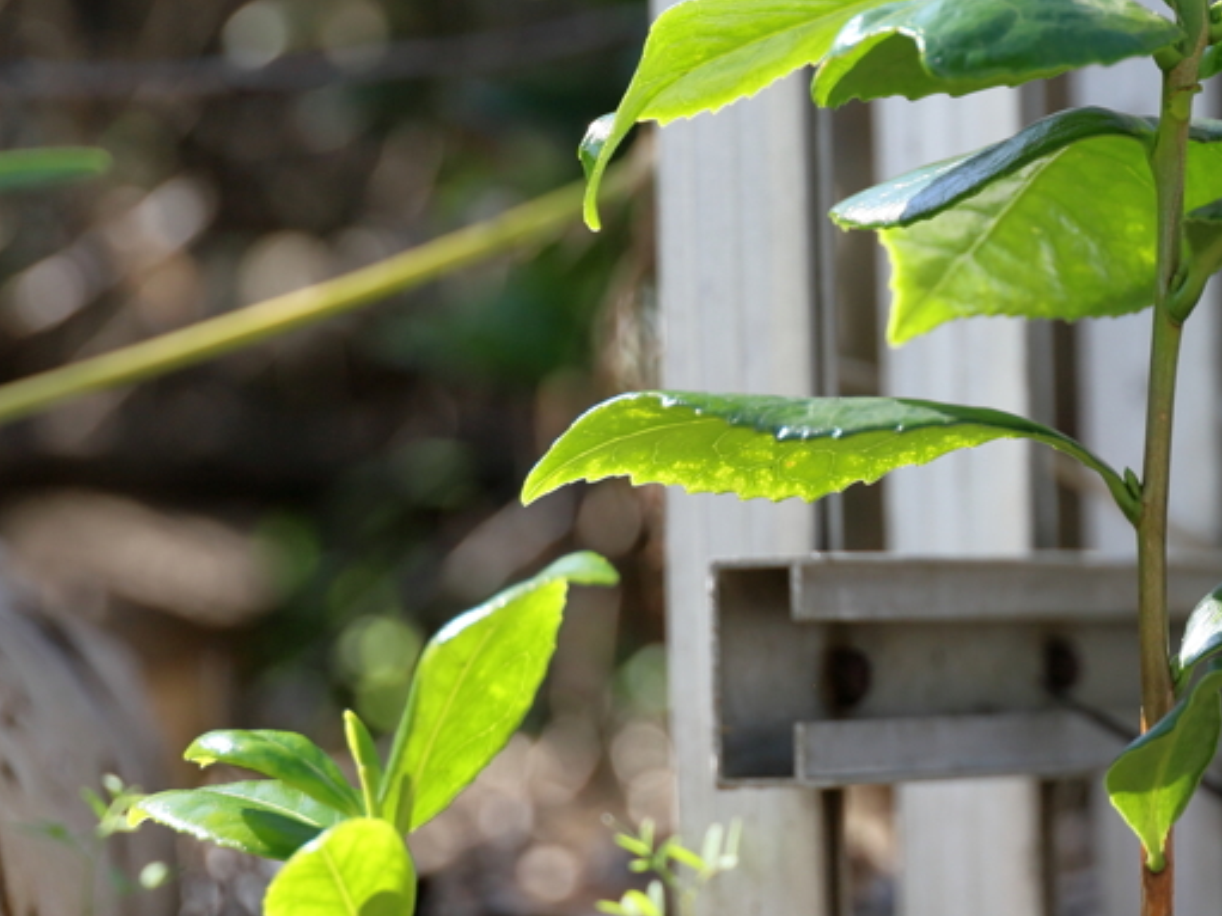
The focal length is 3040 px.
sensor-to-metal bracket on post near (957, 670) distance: 28.6 in
